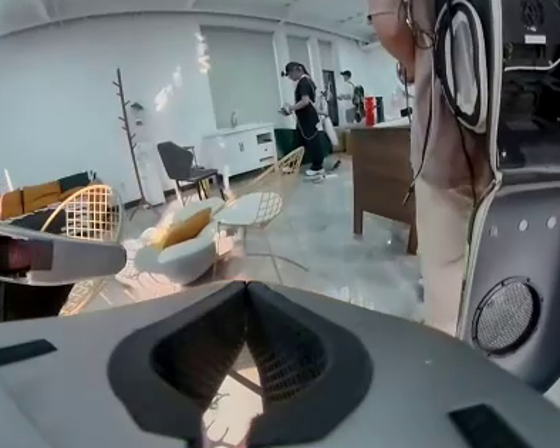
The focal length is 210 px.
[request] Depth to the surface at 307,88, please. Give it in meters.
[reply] approximately 2.27 metres
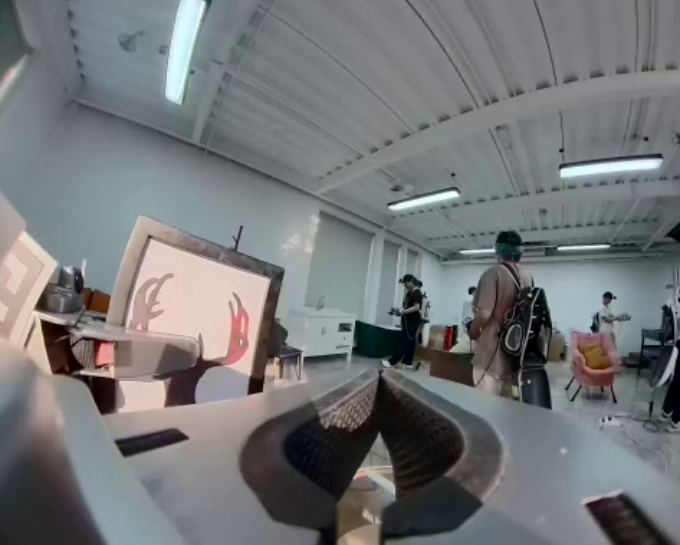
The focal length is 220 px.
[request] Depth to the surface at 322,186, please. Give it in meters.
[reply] approximately 3.31 metres
